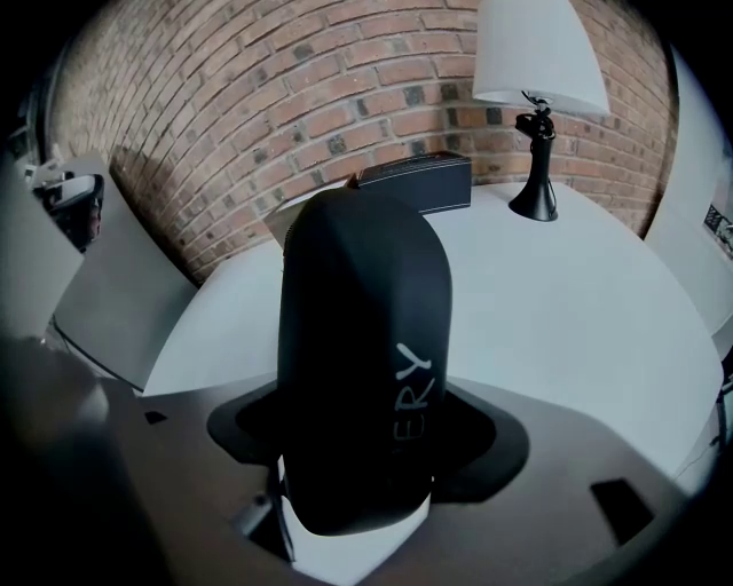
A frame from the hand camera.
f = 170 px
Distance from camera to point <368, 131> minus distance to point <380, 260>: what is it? 231 millimetres
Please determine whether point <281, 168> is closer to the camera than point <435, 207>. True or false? false
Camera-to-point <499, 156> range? 298 millimetres
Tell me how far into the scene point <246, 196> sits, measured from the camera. 406 millimetres
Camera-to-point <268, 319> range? 258 millimetres
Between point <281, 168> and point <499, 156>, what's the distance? 552 millimetres
